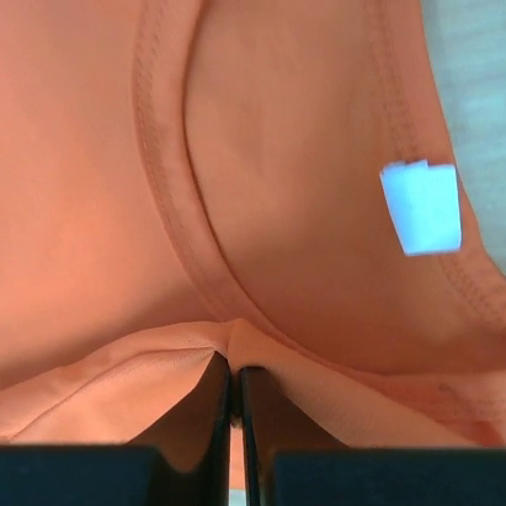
To move the white tag at pixel (422, 191) onto the spot where the orange garment at pixel (138, 179) is, which way and how far in camera left/right, up/down and forward/back?
A: 8.2 cm right, then 0.8 cm up, then 2.1 cm forward
B: 8.2 cm left, then 0.8 cm up, then 2.1 cm forward
B
Is the gripper opening of 0.8 cm wide enough to fit around the white tag at pixel (422, 191)?
A: No
B: Yes
A
